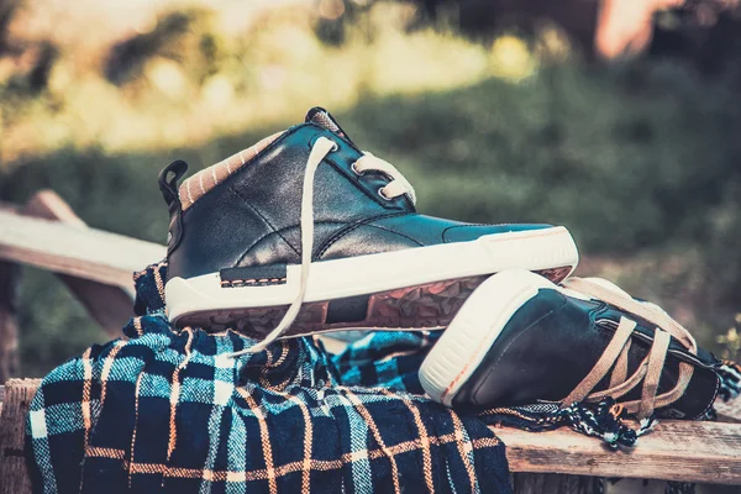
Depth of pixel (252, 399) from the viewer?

0.703 metres

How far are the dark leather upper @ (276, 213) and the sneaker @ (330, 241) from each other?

0.043 metres

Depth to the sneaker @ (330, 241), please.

0.760 metres

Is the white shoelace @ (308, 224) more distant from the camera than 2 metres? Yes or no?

no

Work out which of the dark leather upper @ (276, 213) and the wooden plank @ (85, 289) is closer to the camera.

the dark leather upper

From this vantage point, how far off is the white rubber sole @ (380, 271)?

0.755 metres

